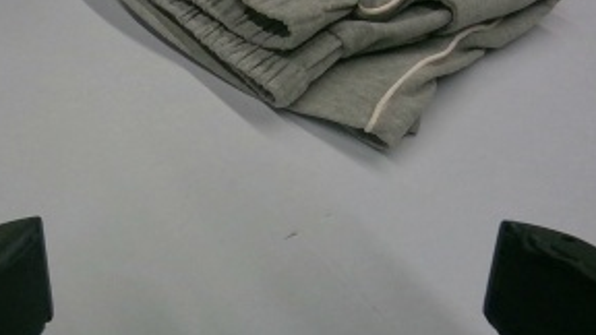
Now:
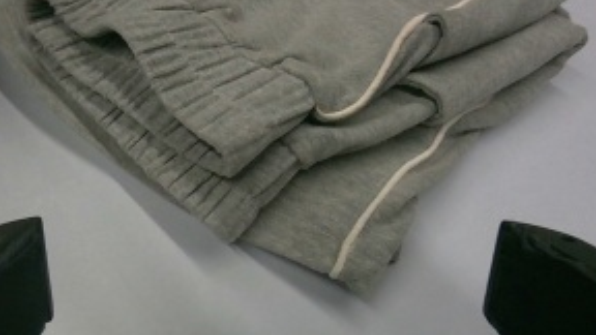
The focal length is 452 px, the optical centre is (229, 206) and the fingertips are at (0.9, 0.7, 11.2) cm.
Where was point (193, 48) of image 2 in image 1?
out of view
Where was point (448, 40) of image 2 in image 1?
out of view
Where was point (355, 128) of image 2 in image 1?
[389, 24]
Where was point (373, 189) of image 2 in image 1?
[400, 72]
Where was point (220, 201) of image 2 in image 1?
[279, 71]
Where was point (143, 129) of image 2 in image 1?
[217, 22]
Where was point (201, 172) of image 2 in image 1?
[265, 52]
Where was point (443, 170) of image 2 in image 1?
[455, 66]
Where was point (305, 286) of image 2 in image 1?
[342, 146]
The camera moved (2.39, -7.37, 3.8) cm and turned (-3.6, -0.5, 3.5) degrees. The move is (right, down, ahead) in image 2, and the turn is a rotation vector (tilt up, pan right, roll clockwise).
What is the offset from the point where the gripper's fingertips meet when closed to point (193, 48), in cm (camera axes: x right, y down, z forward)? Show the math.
In image 1: out of view, so can't triangulate
Estimated depth ≈ 17.8 cm
Right of the camera = (x − centre x) × depth ÷ focal length = (193 − 229) × 17.8 ÷ 452 = -1.4 cm
Down from the camera = (y − centre y) × depth ÷ focal length = (48 − 206) × 17.8 ÷ 452 = -6.2 cm
From the fingertips = (right, down, depth) − fingertips = (-1.4, -6.2, 17.8) − (0.9, 0.7, 11.2) = (-2.3, -6.9, 6.6) cm
Between the fingers? no
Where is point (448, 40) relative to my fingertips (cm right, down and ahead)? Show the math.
In image 1: out of view, so can't triangulate
Estimated depth ≈ 16.5 cm
Right of the camera = (x − centre x) × depth ÷ focal length = (448 − 229) × 16.5 ÷ 452 = 8.0 cm
Down from the camera = (y − centre y) × depth ÷ focal length = (40 − 206) × 16.5 ÷ 452 = -6.1 cm
From the fingertips = (right, down, depth) − fingertips = (8.0, -6.1, 16.5) − (0.9, 0.7, 11.2) = (7.1, -6.8, 5.3) cm
Between the fingers? no
